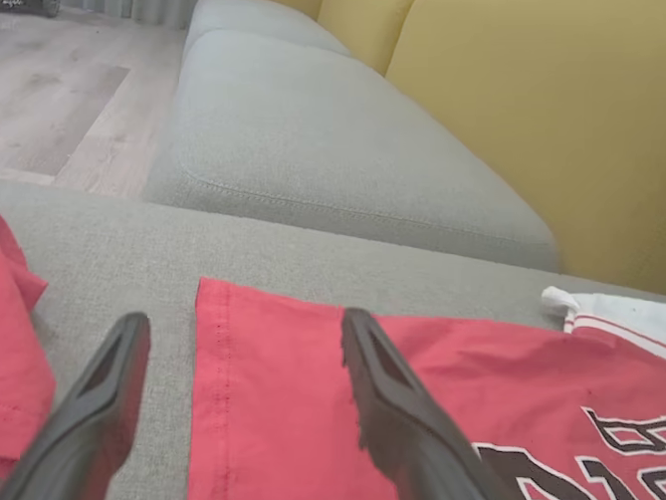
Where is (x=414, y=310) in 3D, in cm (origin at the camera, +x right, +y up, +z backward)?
(5.6, -4.2, -35.2)

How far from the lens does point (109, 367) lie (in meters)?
0.081

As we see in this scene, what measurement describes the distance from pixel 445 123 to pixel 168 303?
3.315ft

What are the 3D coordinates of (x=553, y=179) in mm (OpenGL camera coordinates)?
(334, 106, -826)

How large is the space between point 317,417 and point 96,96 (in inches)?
73.52

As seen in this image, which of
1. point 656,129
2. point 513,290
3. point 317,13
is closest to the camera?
point 513,290

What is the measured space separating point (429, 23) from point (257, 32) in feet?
1.827

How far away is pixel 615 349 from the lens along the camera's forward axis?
351 millimetres

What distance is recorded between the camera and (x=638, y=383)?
0.334 meters

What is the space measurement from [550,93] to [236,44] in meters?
0.729

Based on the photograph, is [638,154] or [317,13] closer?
[638,154]

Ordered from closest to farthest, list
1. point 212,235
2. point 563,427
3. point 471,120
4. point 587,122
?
point 563,427 → point 212,235 → point 587,122 → point 471,120

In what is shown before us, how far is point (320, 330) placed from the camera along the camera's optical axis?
0.278 metres

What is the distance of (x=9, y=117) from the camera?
4.441 ft

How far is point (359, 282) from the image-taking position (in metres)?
0.370

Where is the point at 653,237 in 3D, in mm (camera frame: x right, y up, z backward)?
(395, 14, -677)

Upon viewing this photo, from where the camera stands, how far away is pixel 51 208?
0.349 meters

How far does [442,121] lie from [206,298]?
1.037 meters

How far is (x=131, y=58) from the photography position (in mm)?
2342

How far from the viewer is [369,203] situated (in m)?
0.622

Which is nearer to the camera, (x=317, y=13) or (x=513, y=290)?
(x=513, y=290)

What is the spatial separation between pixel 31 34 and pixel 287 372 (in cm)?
274.9

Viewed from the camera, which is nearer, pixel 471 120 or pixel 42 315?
pixel 42 315
